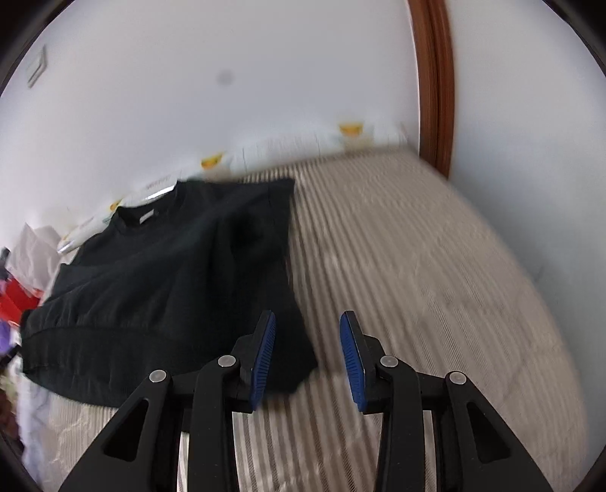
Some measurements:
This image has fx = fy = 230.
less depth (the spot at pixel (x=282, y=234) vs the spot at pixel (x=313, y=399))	spot at pixel (x=313, y=399)
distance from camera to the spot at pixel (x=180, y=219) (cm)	31.3
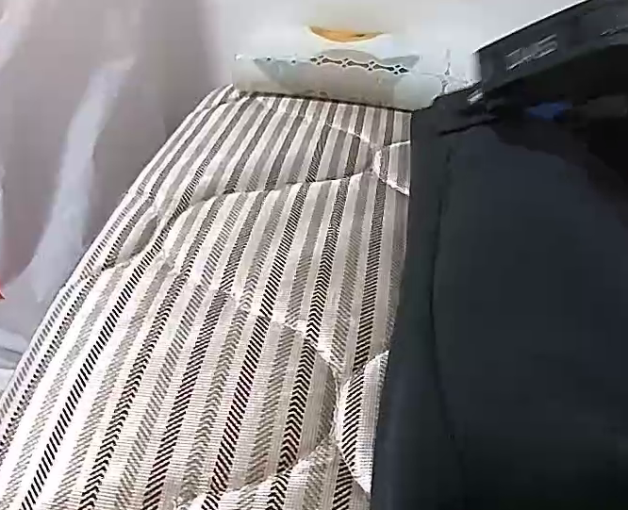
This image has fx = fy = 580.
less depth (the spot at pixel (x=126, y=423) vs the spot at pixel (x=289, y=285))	spot at pixel (x=126, y=423)
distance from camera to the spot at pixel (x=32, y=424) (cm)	14.6
